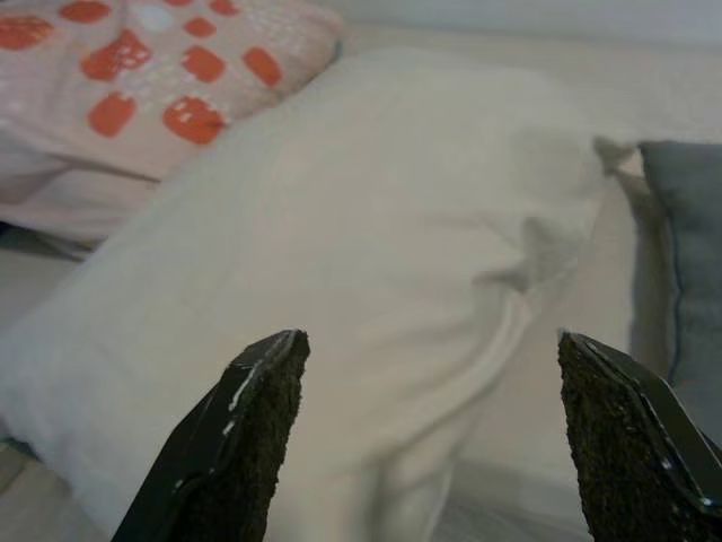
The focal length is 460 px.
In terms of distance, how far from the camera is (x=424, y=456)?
270 millimetres

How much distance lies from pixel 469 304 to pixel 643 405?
0.23 metres

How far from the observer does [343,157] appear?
1.190ft

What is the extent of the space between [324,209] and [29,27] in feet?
1.67

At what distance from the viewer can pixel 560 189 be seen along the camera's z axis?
403mm

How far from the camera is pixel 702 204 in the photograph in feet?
1.33

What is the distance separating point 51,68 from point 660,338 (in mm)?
704

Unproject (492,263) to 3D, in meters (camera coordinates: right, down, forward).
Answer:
(0.091, -0.005, 0.331)

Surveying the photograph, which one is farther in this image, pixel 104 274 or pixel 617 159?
pixel 617 159

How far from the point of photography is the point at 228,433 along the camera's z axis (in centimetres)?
7.3

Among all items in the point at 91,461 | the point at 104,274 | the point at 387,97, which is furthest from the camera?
the point at 387,97

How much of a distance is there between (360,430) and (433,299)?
9.4cm

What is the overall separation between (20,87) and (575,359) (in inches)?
25.11

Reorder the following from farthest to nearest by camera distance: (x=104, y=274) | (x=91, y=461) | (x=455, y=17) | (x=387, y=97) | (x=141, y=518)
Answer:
1. (x=455, y=17)
2. (x=387, y=97)
3. (x=104, y=274)
4. (x=91, y=461)
5. (x=141, y=518)

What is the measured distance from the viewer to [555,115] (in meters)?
0.43

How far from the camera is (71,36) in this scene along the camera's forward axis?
22.36 inches

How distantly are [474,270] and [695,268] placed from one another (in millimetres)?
199

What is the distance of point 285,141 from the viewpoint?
0.38m

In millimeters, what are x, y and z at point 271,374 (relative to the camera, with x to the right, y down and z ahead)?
(-19, 20, 90)

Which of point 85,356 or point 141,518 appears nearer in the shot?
point 141,518

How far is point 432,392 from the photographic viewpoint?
278 mm

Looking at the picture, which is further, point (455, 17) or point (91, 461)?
point (455, 17)

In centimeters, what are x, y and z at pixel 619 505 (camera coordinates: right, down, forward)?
(4.4, 4.0, 7.9)
